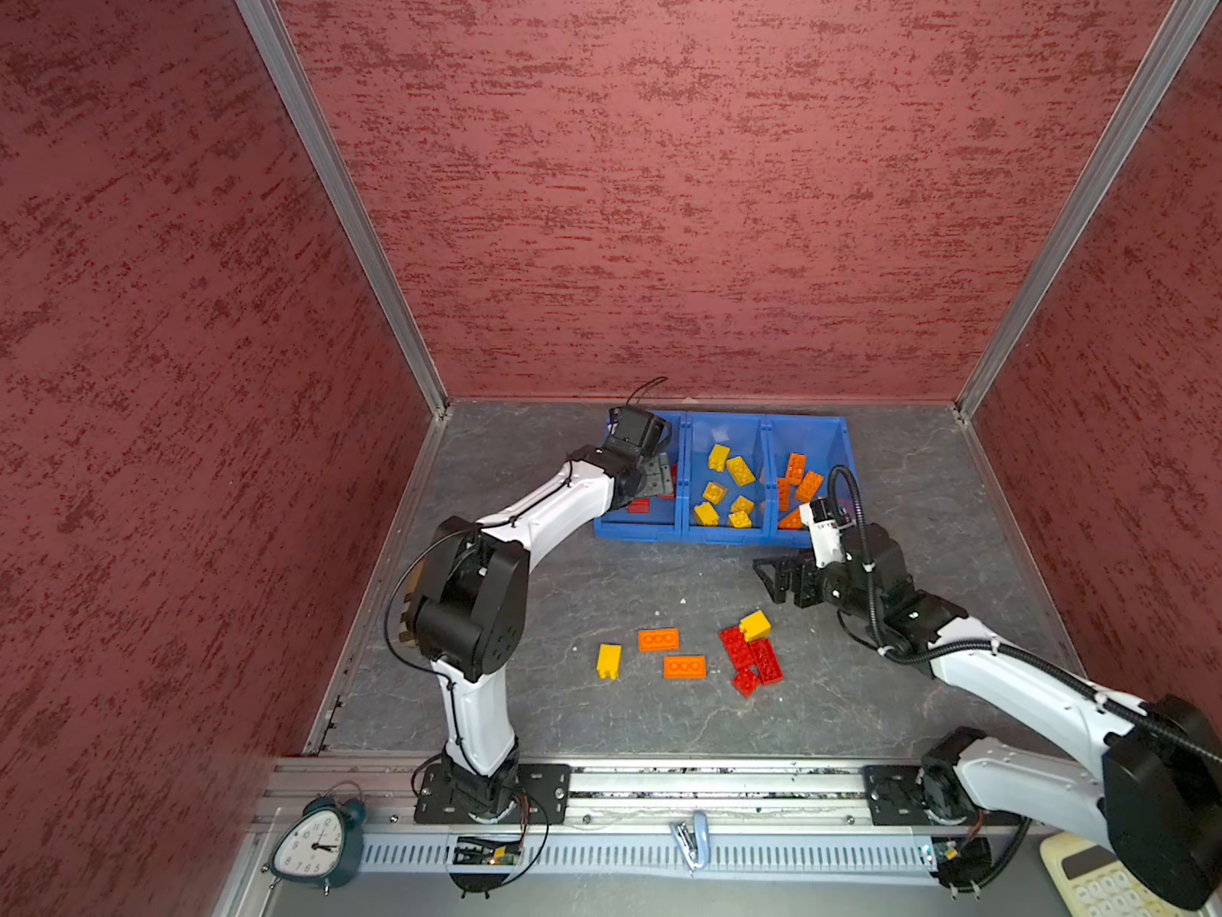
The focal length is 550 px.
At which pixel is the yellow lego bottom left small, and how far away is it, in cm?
(609, 658), 85.9 cm
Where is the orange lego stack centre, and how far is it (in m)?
(674, 667), 0.868 m
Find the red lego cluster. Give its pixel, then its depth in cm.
(754, 662), 86.3 cm
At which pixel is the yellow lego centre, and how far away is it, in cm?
(755, 626), 89.1 cm
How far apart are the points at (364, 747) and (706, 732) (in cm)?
49.9
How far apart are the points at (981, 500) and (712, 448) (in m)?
0.536
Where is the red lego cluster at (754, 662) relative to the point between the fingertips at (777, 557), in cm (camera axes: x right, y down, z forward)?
-3.4, 16.5, 0.9
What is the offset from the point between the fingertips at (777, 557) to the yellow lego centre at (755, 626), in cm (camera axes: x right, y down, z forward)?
-2.8, 11.8, 3.7
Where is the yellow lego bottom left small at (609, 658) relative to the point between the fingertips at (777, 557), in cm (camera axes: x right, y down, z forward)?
-25.9, 15.8, 0.5
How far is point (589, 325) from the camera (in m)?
1.105
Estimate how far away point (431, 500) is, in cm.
108.5
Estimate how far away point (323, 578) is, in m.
0.883
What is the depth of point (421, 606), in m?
0.520
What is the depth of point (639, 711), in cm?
83.6
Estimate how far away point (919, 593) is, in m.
0.673
